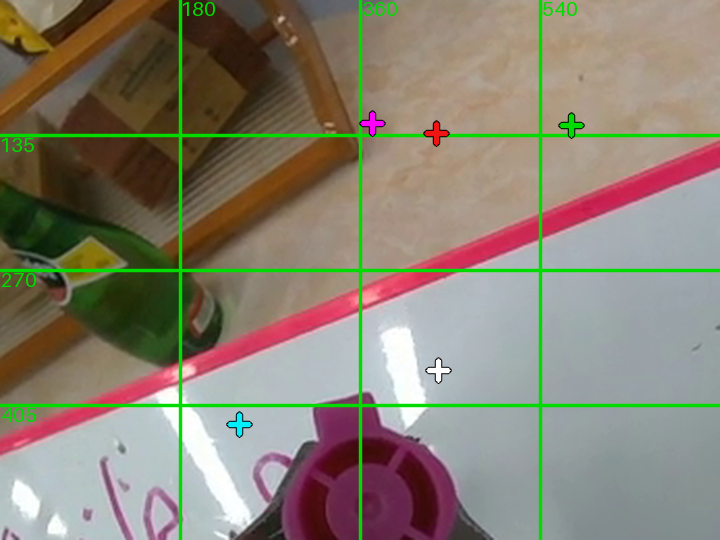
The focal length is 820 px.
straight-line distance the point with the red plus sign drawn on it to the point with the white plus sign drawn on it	359 mm.
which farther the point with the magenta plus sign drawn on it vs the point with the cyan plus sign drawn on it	The point with the magenta plus sign drawn on it.
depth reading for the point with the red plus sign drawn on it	546 mm.
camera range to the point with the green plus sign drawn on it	488 mm.
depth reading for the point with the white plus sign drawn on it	206 mm.
